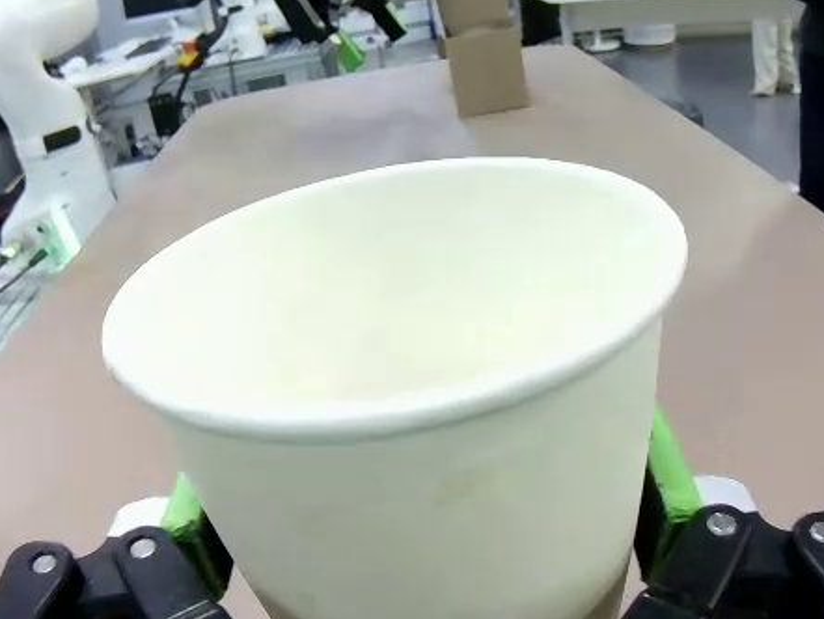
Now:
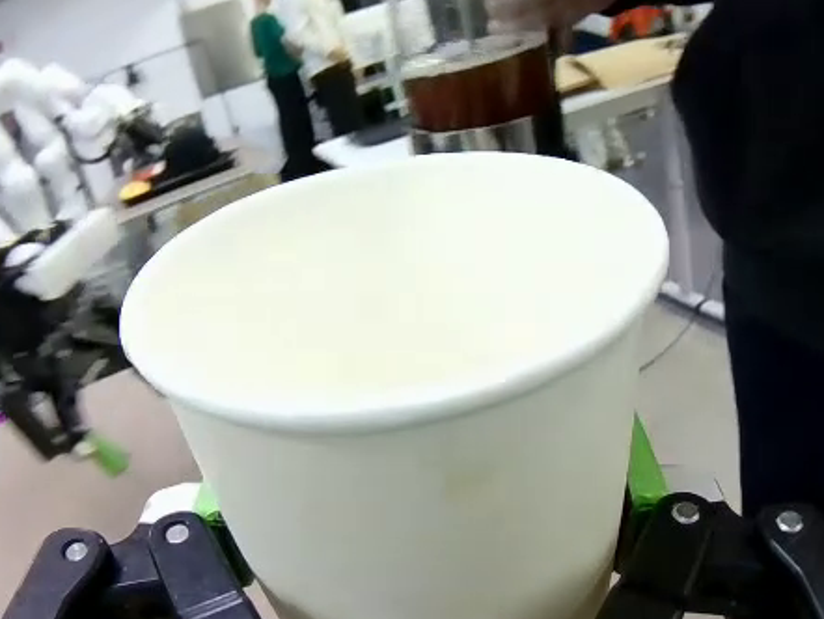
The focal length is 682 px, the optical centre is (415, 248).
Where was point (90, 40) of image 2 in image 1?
out of view
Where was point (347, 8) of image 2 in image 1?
out of view
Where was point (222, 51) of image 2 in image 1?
out of view
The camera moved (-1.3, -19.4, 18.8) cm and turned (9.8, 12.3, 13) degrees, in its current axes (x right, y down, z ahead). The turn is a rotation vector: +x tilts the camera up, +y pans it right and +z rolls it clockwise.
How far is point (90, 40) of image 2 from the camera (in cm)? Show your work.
In image 1: out of view, so can't triangulate
Estimated depth ≈ 555.3 cm
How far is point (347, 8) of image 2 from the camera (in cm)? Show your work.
In image 1: out of view, so can't triangulate
Estimated depth ≈ 628.1 cm
